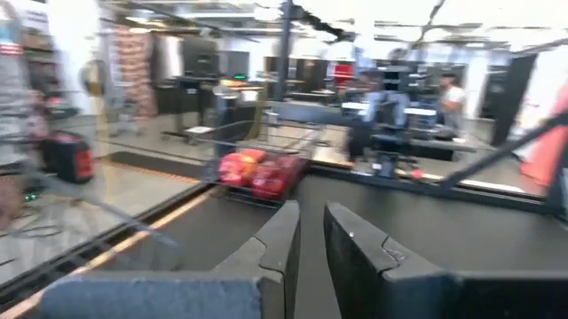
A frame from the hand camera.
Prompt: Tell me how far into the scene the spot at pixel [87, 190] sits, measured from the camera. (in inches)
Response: 104.5

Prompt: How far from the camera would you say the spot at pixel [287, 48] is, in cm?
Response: 117.7

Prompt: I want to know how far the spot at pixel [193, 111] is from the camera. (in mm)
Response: 5005

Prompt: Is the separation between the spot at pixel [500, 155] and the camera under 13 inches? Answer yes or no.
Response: No

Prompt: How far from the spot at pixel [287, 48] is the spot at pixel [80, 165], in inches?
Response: 105.0

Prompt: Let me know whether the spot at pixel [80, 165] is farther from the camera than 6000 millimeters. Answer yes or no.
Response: No

